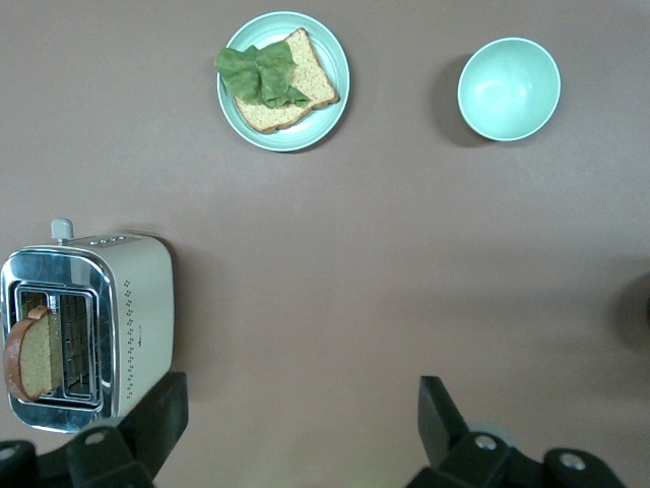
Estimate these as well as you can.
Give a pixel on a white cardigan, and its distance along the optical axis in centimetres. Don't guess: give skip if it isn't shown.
skip
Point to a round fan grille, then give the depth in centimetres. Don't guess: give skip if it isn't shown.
skip
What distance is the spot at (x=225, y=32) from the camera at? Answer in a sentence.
That's 60.0 cm.
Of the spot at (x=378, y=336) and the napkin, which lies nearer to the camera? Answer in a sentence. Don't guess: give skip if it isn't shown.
skip
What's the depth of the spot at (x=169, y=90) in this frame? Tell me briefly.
Around 61.8 cm.
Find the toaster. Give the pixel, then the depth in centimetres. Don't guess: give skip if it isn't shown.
(x=91, y=325), 49.5 cm
